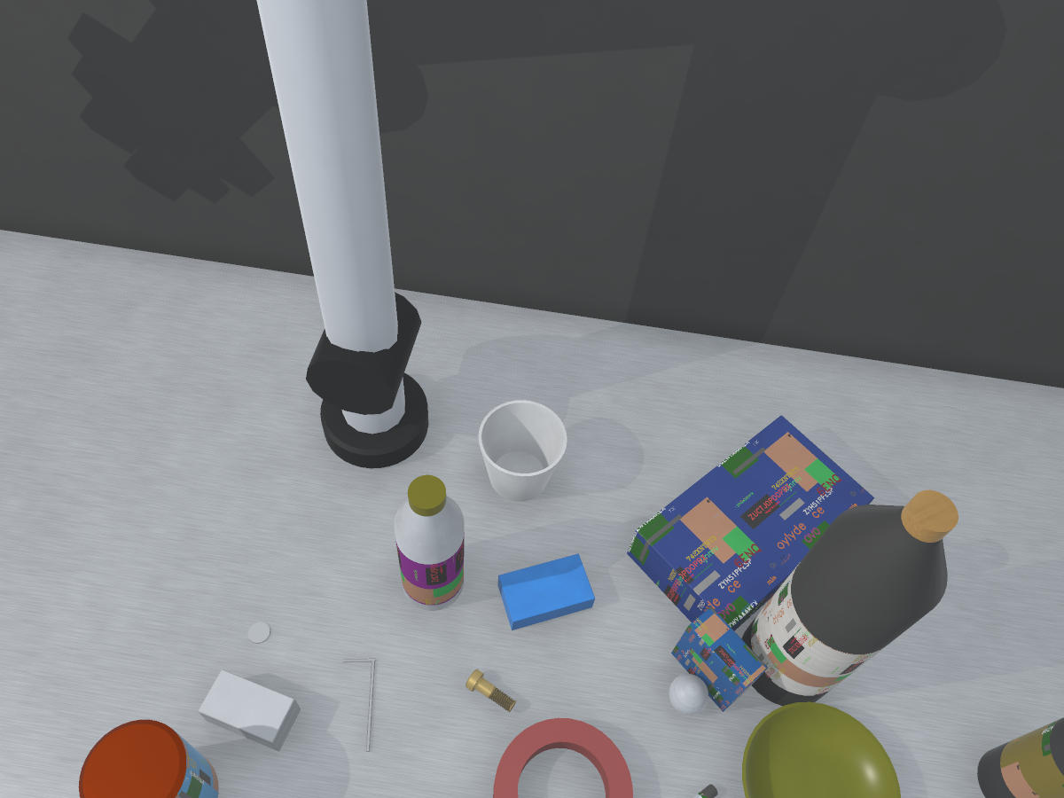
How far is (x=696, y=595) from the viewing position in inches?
31.28

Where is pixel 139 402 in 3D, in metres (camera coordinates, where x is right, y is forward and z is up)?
(-0.415, 0.928, -0.004)

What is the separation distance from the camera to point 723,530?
0.828 meters

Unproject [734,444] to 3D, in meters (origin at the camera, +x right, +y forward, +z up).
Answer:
(0.219, 0.949, -0.049)

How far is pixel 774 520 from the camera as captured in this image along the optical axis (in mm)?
837

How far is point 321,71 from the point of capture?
0.535 meters

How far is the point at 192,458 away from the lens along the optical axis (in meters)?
0.896

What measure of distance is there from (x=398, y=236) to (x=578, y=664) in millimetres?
489

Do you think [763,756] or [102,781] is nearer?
[102,781]

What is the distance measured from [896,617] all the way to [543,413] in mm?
383

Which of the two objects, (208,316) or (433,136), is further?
(208,316)

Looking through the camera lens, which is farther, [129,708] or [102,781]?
[129,708]

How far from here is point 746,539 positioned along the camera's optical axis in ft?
2.705

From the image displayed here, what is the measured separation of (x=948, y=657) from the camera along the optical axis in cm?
83.2

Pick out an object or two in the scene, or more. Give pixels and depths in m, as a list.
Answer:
- cup (521,448): 0.918 m
- coin (259,632): 0.800 m

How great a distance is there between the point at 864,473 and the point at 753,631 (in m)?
0.256

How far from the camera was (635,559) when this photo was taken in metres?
0.859

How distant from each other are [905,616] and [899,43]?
446mm
